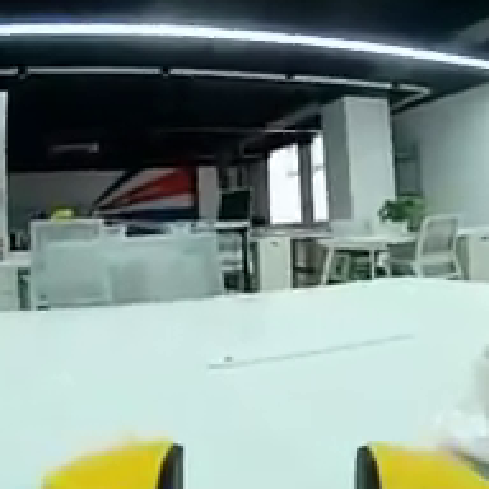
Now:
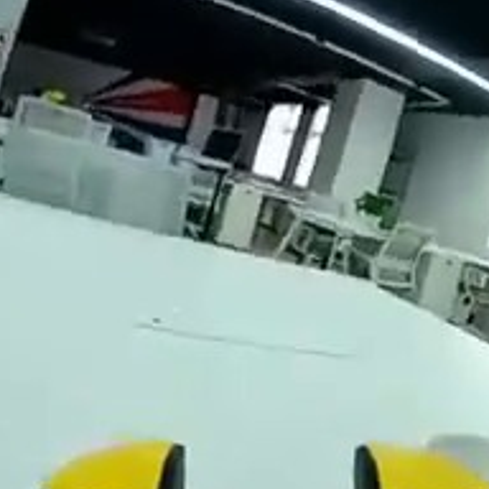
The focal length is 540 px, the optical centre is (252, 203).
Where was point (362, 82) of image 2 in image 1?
[343, 101]
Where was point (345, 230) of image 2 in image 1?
[377, 244]
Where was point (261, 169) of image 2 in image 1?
[279, 217]
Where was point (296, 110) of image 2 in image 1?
[293, 151]
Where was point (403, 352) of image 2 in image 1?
[453, 321]
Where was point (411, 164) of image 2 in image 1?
[417, 160]
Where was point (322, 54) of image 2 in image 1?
[296, 89]
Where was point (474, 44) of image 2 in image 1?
[433, 26]
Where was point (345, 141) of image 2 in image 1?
[347, 162]
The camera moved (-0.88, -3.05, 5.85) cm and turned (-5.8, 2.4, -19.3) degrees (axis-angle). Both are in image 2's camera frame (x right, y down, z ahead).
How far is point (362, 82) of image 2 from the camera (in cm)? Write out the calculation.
Same point in image 1: (343, 101)
Lens distortion: small
Corrected for the turn = (343, 101) rotated by (5.8, -2.4, 19.3) degrees = (360, 78)
Parallax in y = 78 - 82 = -4 px, too small to triangulate
Depth by eye ≈ 572.1 cm
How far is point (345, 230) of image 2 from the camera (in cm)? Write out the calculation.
Same point in image 1: (377, 244)
Lens distortion: small
Corrected for the turn = (377, 244) rotated by (5.8, -2.4, 19.3) degrees = (342, 225)
Parallax in y = 225 - 230 = -5 px, too small to triangulate
Depth by eye ≈ 443.0 cm
